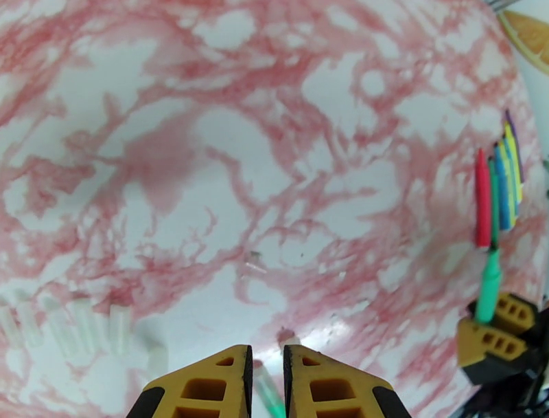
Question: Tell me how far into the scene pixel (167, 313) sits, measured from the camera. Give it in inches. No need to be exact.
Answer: The camera is 7 inches from pixel (167, 313).

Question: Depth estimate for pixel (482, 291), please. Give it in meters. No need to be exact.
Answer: 0.14 meters from the camera.

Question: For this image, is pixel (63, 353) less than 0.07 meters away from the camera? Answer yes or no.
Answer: no

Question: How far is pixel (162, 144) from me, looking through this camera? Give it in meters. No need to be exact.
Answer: Depth: 0.19 meters.

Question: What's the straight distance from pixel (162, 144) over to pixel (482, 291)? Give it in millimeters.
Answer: They're about 238 millimeters apart.

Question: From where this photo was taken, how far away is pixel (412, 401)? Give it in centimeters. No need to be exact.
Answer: I'd say 26 centimeters.

